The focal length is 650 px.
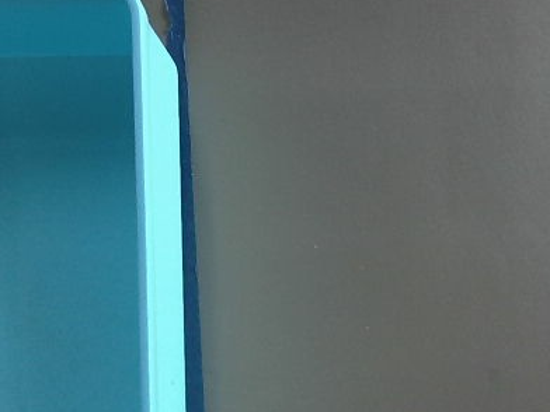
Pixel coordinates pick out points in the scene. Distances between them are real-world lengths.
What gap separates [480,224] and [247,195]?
0.408ft

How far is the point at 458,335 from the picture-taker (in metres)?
0.342

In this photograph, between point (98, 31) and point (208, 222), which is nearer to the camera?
point (98, 31)

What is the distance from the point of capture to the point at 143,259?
0.245 m

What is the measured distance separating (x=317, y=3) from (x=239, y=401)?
215mm

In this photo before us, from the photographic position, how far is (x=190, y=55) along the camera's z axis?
1.123ft

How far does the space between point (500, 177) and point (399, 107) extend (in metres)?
0.065

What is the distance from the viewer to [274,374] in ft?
1.147

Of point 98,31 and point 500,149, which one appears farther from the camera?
point 500,149

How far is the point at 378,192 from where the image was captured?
340 mm

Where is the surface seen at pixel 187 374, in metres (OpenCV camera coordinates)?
(-0.047, 0.091, 0.352)

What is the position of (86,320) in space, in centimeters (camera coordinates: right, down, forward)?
(-10.0, 6.1, 35.2)

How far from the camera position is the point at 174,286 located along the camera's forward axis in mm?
324

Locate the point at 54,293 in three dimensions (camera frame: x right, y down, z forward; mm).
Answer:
(-117, 47, 352)

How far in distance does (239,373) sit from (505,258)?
0.510 feet

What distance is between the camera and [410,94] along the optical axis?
336 millimetres

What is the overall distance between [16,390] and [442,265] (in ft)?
0.780

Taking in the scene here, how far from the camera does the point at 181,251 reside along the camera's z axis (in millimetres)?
345

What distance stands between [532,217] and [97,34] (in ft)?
0.771

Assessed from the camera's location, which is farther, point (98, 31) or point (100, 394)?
point (100, 394)

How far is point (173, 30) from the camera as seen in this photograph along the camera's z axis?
34.2 centimetres
